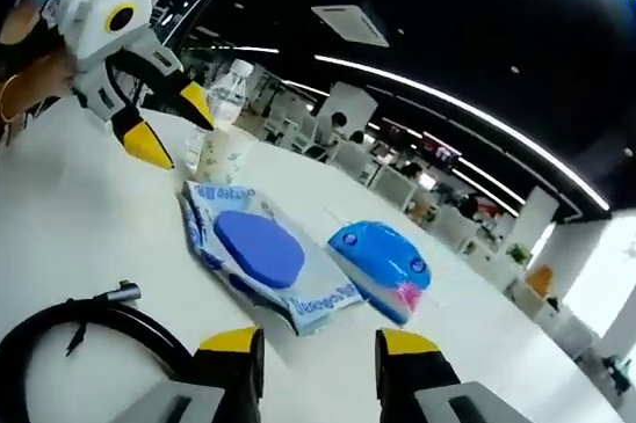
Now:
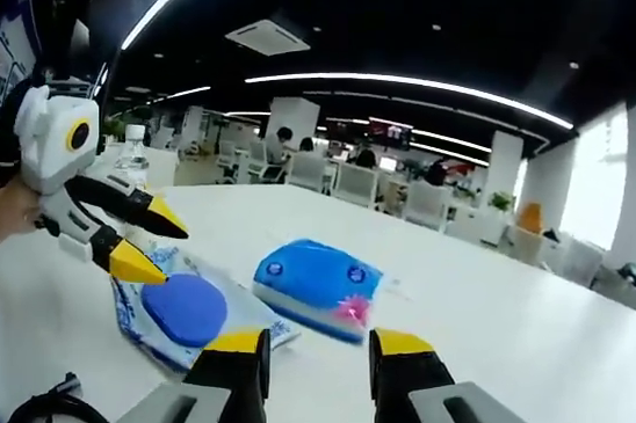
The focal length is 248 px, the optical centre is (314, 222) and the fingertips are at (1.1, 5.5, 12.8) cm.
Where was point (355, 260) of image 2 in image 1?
[418, 253]
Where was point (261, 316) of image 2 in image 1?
[334, 275]
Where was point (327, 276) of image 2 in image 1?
[393, 259]
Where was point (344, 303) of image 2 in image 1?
[401, 286]
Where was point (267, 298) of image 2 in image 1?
[338, 262]
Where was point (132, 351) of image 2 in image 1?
[203, 274]
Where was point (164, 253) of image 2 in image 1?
[239, 191]
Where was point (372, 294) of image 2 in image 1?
[427, 285]
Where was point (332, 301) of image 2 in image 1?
[392, 282]
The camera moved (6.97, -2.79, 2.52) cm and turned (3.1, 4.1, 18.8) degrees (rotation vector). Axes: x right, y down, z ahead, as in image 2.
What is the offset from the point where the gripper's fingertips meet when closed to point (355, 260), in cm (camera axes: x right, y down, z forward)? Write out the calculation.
Same point in image 1: (418, 253)
Lens distortion: too large to triangulate
Depth by eye ≈ 25.8 cm
Right of the camera = (x - centre x) * depth / focal length = (355 - 314) * 25.8 / 248 = 4.3 cm
Down from the camera = (y - centre y) * depth / focal length = (260 - 222) * 25.8 / 248 = 4.0 cm
Offset = (right, down, depth) - fingertips = (4.3, 4.0, 25.8) - (1.1, 5.5, 12.8) = (3.2, -1.5, 13.0) cm
Is that point where the fingertips would close? no
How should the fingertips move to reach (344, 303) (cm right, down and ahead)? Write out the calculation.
Same point in image 1: (401, 286)
Lens distortion: too large to triangulate
Depth by eye ≈ 24.0 cm
Right of the camera ≈ 3.0 cm
Down from the camera ≈ 8.1 cm
Offset = (right, down, depth) - fingertips = (3.0, 8.1, 24.0) - (1.1, 5.5, 12.8) = (1.9, 2.6, 11.2) cm
Is that point where the fingertips would close? no
